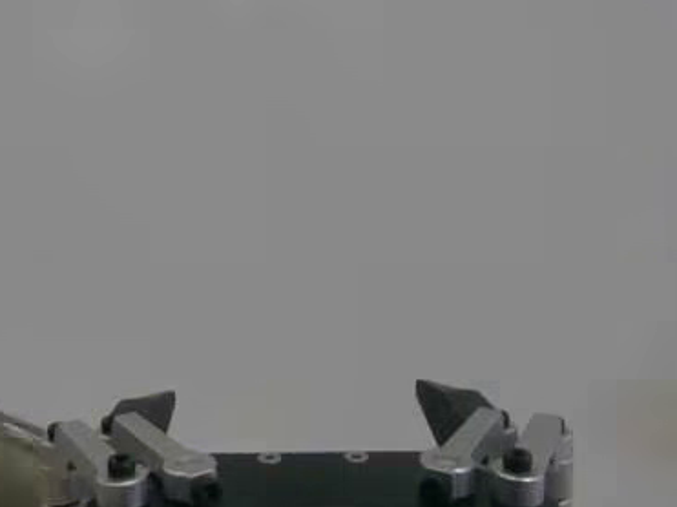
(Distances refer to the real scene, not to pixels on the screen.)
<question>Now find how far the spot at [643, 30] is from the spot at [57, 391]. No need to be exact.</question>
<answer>I get 666 millimeters.</answer>
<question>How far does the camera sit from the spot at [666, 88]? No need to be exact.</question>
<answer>581 millimeters, roughly.</answer>
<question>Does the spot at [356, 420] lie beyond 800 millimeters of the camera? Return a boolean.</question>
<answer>false</answer>
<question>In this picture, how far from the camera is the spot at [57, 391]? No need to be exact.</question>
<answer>Maybe 585 millimeters.</answer>
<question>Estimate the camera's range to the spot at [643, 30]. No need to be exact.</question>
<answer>I'd say 591 millimeters.</answer>
